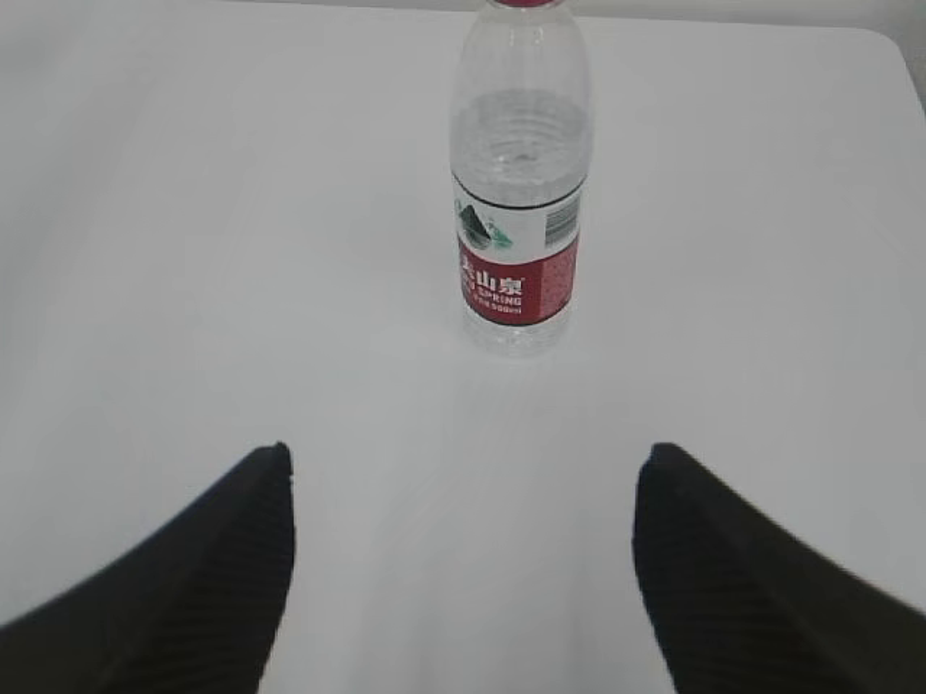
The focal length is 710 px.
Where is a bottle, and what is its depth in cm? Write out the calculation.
Position in the image: (520, 180)
Opposite edges: (450, 164), (589, 164)
Span in the image = 589 − 450 = 139 px
Actual span ≈ 6.1 cm
Distance = focal length × actual span ÷ span in the image = 710 × 6.1 ÷ 139 = 31.2 cm
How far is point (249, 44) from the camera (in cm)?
59.5
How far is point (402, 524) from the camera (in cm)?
35.2
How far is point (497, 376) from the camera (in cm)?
40.0
